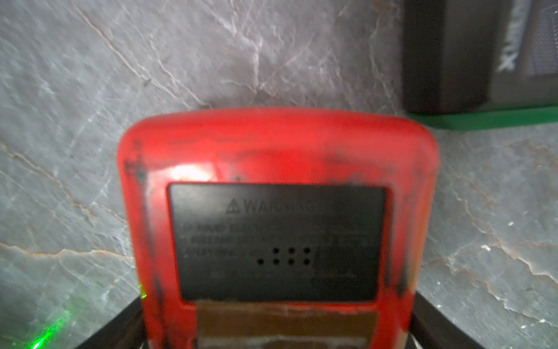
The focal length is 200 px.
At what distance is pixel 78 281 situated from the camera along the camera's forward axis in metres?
0.098

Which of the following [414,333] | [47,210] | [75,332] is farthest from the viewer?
[75,332]

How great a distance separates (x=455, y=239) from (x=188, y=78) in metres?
0.134

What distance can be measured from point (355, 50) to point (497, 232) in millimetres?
103

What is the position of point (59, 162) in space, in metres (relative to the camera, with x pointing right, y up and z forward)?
(-0.091, 0.002, 0.081)

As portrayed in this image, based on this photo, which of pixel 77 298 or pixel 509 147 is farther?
pixel 77 298

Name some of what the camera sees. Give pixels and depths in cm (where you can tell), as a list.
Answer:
- grey veined floor (90,120): 7.6 cm
- red multimeter (278,211)

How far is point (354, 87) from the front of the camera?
0.073 m

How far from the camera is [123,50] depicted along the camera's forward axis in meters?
0.069

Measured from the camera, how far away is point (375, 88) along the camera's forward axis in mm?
73

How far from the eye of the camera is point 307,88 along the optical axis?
73mm

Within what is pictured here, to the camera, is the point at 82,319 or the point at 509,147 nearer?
the point at 509,147

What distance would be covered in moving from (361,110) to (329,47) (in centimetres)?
2.5

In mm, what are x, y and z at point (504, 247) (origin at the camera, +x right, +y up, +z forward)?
(108, -36, 93)

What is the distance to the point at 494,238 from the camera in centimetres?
9.2

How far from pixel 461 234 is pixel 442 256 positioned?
0.043 feet

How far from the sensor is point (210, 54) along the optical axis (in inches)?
2.75

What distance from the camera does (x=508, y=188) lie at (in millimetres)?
85
